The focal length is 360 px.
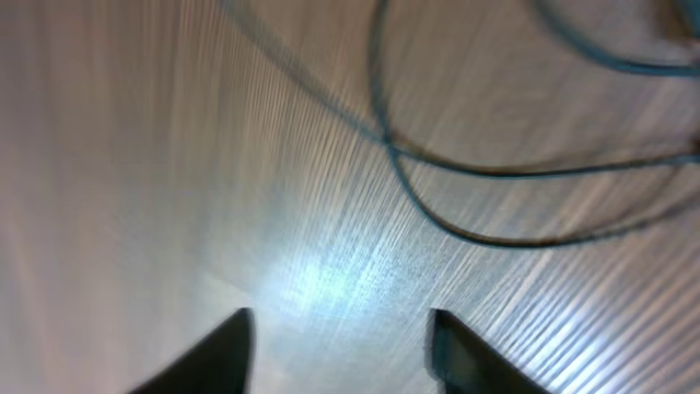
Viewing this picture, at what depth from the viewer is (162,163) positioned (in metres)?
0.28

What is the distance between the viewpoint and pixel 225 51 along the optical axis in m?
0.22

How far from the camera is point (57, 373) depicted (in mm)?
533

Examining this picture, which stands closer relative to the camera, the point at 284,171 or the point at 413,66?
the point at 413,66

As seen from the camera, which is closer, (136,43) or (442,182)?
(442,182)

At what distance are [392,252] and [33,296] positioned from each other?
49.9 centimetres

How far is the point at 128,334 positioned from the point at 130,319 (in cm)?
3.2

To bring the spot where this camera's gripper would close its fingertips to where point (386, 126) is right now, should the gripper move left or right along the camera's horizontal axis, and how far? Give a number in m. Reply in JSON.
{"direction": "right", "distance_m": 0.023}

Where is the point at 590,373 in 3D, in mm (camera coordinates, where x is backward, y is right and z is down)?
(-218, 151, 111)

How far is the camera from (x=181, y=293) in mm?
339

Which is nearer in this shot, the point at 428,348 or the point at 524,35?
the point at 524,35

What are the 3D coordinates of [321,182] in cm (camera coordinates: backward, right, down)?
(-23.4, -1.7, -0.9)

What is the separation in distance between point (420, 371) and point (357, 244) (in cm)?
11.4

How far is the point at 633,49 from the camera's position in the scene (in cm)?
15.1

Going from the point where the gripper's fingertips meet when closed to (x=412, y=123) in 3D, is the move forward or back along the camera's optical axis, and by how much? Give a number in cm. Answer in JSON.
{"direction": "forward", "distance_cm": 10.2}

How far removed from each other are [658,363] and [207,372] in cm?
25.4

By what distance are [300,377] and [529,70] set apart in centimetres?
30.3

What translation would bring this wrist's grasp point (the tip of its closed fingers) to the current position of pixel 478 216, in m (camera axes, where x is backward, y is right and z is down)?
(-0.109, 0.076, -0.023)

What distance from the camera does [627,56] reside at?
15.3 centimetres

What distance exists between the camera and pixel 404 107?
196mm

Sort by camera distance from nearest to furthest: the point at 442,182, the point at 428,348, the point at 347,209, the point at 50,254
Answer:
the point at 442,182 < the point at 347,209 < the point at 428,348 < the point at 50,254

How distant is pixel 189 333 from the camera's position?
0.36 metres

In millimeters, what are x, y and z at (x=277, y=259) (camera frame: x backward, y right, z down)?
(-275, -54, 50)

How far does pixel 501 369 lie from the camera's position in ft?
0.21

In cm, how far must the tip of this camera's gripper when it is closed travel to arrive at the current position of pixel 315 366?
24.4

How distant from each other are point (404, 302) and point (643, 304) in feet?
0.44

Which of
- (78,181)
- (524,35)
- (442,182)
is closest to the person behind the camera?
(524,35)
